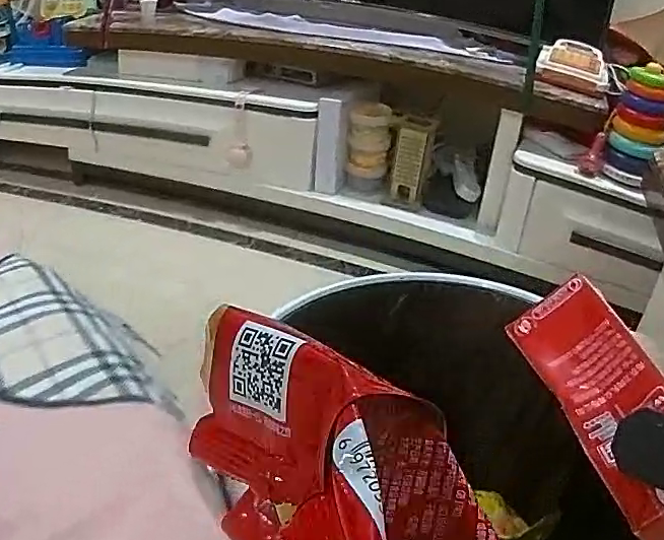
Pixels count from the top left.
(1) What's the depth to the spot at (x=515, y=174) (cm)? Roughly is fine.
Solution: approximately 115 cm
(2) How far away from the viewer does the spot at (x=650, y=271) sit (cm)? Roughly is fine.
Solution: approximately 110 cm
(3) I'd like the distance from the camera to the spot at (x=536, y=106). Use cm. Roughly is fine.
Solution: approximately 112 cm
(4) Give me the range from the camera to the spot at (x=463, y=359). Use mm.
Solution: approximately 338 mm
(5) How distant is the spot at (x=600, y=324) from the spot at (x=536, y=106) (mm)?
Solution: approximately 1050 mm
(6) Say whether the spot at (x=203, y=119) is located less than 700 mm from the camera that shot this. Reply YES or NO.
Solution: NO
